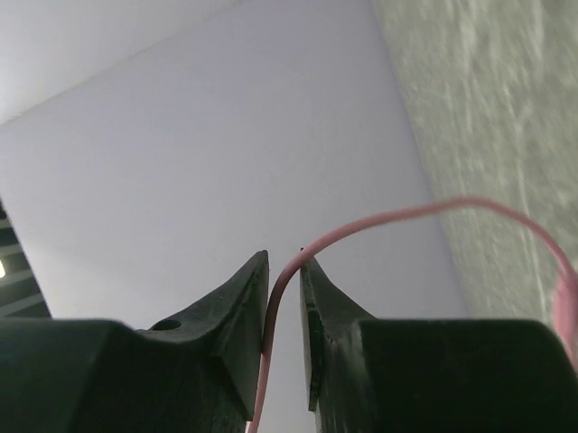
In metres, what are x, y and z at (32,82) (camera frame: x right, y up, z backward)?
(-0.480, 0.242, -0.642)

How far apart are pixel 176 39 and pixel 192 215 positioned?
329 mm

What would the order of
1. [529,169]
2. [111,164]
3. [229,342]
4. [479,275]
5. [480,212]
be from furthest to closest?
[111,164] → [479,275] → [480,212] → [529,169] → [229,342]

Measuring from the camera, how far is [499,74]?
0.19 metres

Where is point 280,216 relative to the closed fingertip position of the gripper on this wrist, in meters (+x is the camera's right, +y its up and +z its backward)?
(-0.023, 0.016, -0.501)

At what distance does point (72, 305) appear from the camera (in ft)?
2.57

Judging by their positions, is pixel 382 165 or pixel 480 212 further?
pixel 382 165

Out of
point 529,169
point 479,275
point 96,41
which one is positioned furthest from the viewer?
point 96,41

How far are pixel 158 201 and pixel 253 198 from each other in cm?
19.9

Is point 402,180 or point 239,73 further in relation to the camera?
point 239,73

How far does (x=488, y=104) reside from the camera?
8.54 inches

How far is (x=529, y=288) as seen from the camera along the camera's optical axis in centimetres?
24.6

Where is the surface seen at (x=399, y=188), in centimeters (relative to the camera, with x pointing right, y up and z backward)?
(17.5, 4.5, -59.7)

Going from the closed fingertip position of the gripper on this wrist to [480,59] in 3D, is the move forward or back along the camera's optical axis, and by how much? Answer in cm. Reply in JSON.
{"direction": "forward", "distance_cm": 5.6}

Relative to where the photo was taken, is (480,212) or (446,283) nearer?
(480,212)

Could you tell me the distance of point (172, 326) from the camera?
0.07 metres

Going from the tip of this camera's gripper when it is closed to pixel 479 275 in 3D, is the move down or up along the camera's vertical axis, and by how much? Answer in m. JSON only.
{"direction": "down", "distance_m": 0.052}

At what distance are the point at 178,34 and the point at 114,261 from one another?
0.47 meters

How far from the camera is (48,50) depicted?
56.8cm

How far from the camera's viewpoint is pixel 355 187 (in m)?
0.61

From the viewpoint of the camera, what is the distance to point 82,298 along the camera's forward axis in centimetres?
77.4

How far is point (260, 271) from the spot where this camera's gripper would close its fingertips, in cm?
3.2

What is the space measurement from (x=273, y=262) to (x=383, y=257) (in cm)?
20.1

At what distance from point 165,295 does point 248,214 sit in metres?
0.25

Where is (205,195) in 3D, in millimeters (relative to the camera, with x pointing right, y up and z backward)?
(-172, 37, -678)

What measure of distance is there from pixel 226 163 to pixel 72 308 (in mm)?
493

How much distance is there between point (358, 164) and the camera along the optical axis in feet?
1.99
